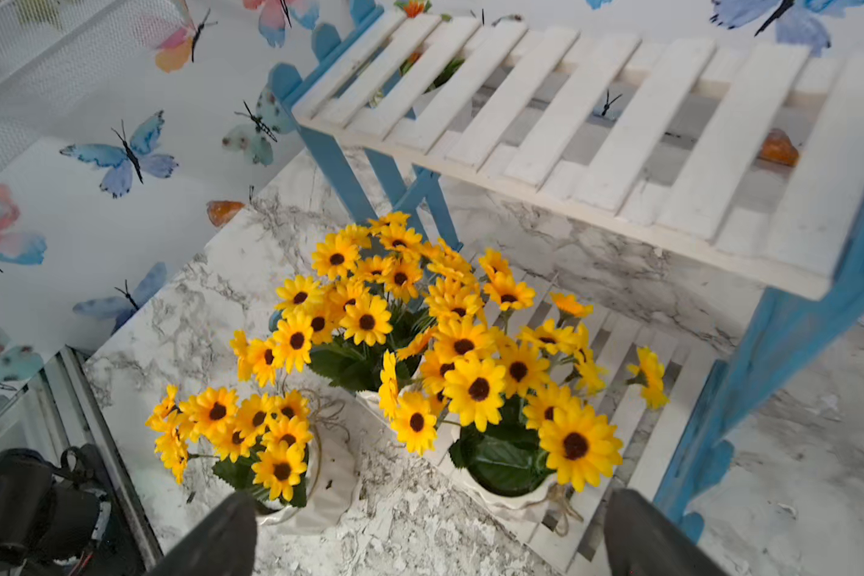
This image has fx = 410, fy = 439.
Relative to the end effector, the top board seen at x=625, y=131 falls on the right.
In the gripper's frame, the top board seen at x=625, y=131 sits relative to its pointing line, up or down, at 65 millimetres up.
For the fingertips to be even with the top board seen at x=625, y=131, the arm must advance 117 millimetres.
